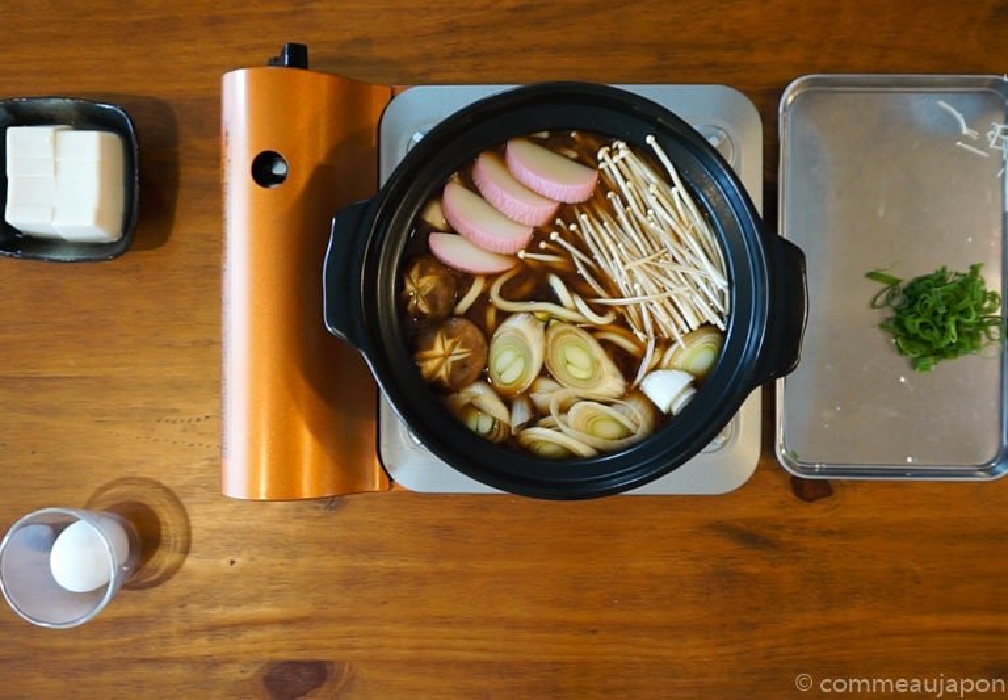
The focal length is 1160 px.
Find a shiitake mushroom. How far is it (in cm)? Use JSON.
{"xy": [452, 353], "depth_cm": 70.4}
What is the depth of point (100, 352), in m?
0.81
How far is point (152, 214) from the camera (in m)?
0.80
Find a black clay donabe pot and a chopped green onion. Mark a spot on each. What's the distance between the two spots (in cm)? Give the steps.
Black clay donabe pot: pixel (614, 118), depth ≈ 69.8 cm
Chopped green onion: pixel (939, 314), depth ≈ 76.2 cm
Difference in the image plane ≈ 24.9 cm
Depth difference = 76.2 - 69.8 = 6.4 cm
Total distance = sqrt(difference in the image plane^2 + depth difference^2) = sqrt(24.9^2 + 6.4^2) = 25.7 cm
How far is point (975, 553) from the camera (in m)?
0.79
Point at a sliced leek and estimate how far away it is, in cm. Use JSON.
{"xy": [516, 353], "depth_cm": 70.5}
